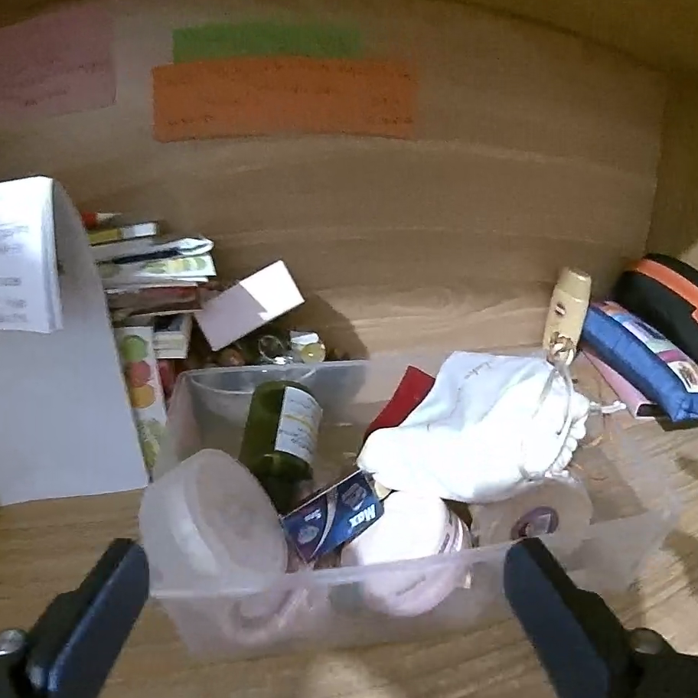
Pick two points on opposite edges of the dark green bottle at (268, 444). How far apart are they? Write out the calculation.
Real size ≈ 3.8 cm
Edges: (242, 440), (313, 451)
Apparent size = √((313 − 242)² + (451 − 440)²) = 72 px
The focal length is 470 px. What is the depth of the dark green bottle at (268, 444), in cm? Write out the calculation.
Depth = focal length × real size ÷ apparent size = 470 × 3.8 ÷ 72 = 24.8 cm
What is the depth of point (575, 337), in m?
0.422
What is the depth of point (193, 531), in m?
0.162
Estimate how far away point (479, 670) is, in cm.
20.3
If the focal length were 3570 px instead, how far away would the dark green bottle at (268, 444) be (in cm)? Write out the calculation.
Depth = focal length × real size ÷ apparent size = 3570 × 3.8 ÷ 72 = 188.4 cm
